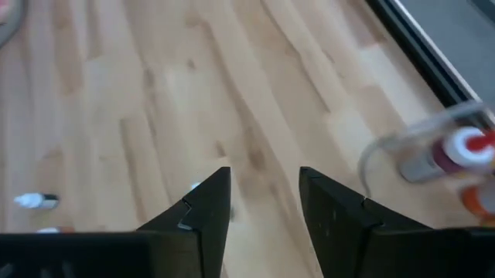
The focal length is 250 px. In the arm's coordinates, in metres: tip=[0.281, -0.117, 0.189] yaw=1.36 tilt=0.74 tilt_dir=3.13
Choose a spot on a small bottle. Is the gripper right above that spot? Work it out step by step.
Small bottle: at (461, 151)
Going straight down, the gripper lands at: (284, 214)
Offset right in the picture ≈ 0.143 m
Offset up in the picture ≈ 0.039 m
Picture right, in the arm's axes = (cos(yaw), sin(yaw)) = (cos(1.36), sin(1.36)) = (0.209, 0.978)
Picture up, in the arm's axes = (-sin(yaw), cos(yaw)) = (-0.978, 0.209)
Move = offset right × picture right + offset up × picture up = 0.143 × (0.209, 0.978) + 0.039 × (-0.978, 0.209) = (-0.008, 0.148) m
Goal = tip + move = (0.281, -0.117) + (-0.008, 0.148) = (0.273, 0.031) m
Length of the move = √((-0.008)² + 0.148²) = 0.148 m
Lined up (within 0.02 m)? 0.148 ≥ 0.02, so no
